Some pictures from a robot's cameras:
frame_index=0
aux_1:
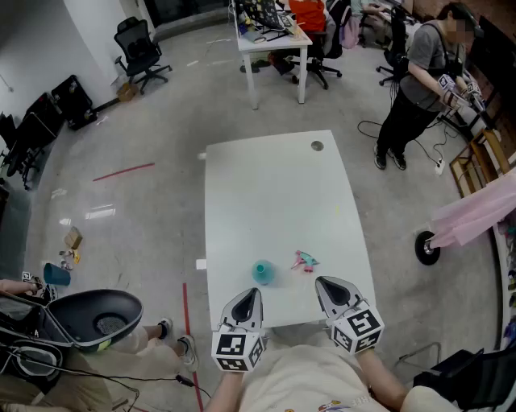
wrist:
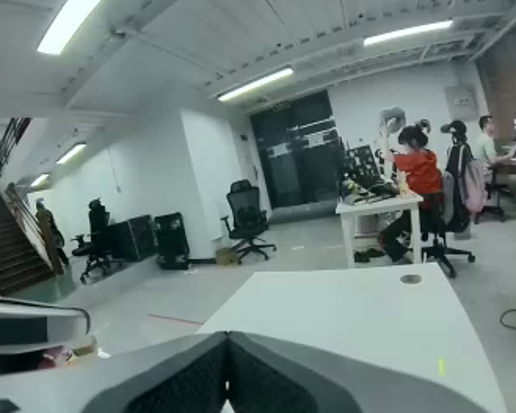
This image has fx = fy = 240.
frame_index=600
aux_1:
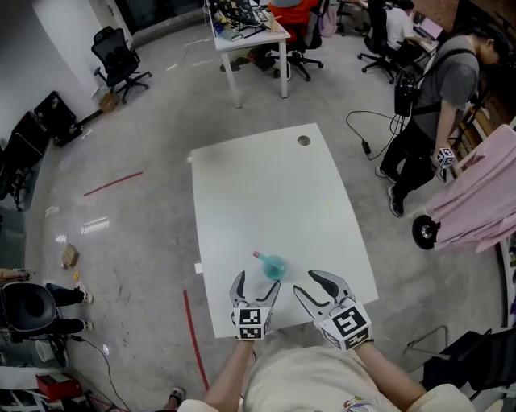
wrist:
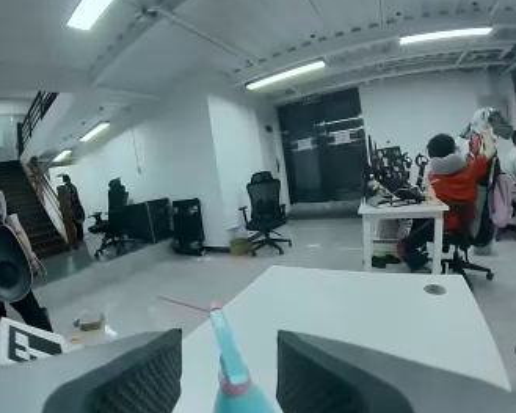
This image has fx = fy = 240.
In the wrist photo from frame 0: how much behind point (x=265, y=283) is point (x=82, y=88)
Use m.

1.47 metres

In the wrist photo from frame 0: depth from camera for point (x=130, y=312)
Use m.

2.37 metres

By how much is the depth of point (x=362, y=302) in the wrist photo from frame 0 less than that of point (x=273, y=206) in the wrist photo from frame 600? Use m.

3.15 metres

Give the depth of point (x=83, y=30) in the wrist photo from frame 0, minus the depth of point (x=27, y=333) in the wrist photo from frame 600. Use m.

1.50 metres

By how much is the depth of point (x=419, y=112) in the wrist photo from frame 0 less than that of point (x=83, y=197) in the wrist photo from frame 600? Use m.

0.86 metres

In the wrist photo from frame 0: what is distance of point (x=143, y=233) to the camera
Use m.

3.77 metres

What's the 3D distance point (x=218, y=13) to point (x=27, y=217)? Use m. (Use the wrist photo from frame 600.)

5.70 metres

